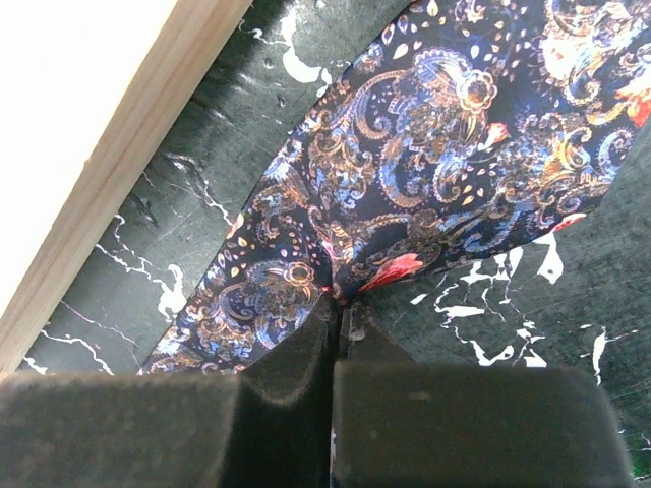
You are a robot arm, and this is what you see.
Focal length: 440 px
Q: Could you figure out which of point (x=632, y=156) and point (x=95, y=84) is farther away? Answer in a sentence.
A: It would be point (x=632, y=156).
Q: how far away is point (x=114, y=328) from the camera in this shot
Answer in a sentence.
A: It's 17.1 centimetres away.
Q: Can you estimate how far point (x=97, y=48) is from point (x=632, y=156)? Tell me briefly.
A: Around 13.0 centimetres, point to point.
Q: Out of point (x=166, y=198) and point (x=97, y=48), which is closer in? Answer in a sentence.
A: Point (x=97, y=48) is in front.
Q: From the camera, how far is point (x=453, y=294)? Answer in a sentence.
A: It's about 14.7 centimetres away.
